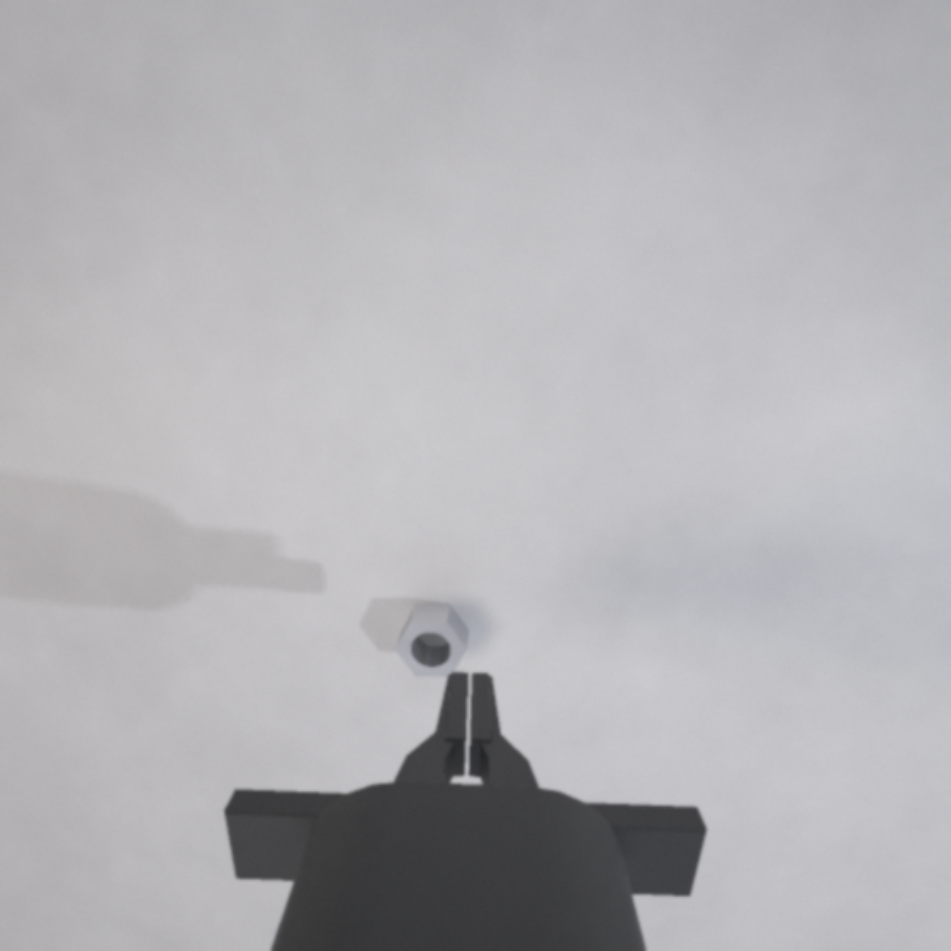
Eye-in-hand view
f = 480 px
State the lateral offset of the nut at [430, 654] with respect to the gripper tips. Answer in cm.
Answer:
left 1.8 centimeters
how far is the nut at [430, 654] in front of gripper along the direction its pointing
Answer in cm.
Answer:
around 4.6 centimeters
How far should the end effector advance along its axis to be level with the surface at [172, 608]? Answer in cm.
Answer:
around 5.6 centimeters
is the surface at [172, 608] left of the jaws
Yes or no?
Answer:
yes
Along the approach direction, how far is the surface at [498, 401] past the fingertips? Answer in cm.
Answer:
around 5.3 centimeters
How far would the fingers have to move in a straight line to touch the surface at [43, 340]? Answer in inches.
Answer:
around 7.9 inches
